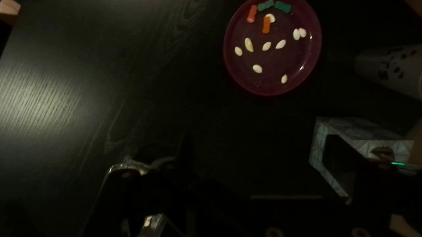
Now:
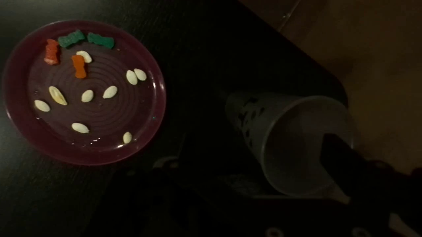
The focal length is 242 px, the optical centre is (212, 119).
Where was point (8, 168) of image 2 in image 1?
[208, 92]
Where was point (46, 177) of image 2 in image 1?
[227, 102]
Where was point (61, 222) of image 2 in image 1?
[230, 135]
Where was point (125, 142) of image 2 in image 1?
[282, 82]
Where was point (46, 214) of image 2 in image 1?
[222, 128]
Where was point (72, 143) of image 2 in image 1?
[250, 78]
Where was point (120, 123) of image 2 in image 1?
[282, 68]
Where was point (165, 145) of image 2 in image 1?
[307, 88]
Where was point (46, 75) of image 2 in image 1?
[244, 30]
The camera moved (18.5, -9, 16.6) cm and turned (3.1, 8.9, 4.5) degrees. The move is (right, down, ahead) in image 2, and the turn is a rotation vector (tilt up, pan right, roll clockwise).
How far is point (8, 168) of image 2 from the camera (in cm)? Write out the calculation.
In image 1: (208, 92)
Lens distortion: small
Corrected for the turn = (208, 92) rotated by (-3.1, -8.9, -4.5) degrees = (169, 107)
Parallax in x = 169 - 8 = 161 px
Pixels from centre = 169 - 212 = -43 px
Depth = (focal length * move right - pixels from centre * move ahead) / parallax = (242 * 18.5 - (-43) * 16.6) / 161 = (4477 - (-713.8)) / 161 = 5190.8 / 161 = 32.2 cm
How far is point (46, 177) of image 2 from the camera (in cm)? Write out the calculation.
In image 1: (227, 102)
Lens distortion: small
Corrected for the turn = (227, 102) rotated by (-3.1, -8.9, -4.5) degrees = (188, 115)
Parallax in x = 188 - 46 = 142 px
Pixels from centre = 188 - 212 = -24 px
Depth = (focal length * move right - pixels from centre * move ahead) / parallax = (242 * 18.5 - (-24) * 16.6) / 142 = (4477 - (-398.4)) / 142 = 4875.4 / 142 = 34.3 cm
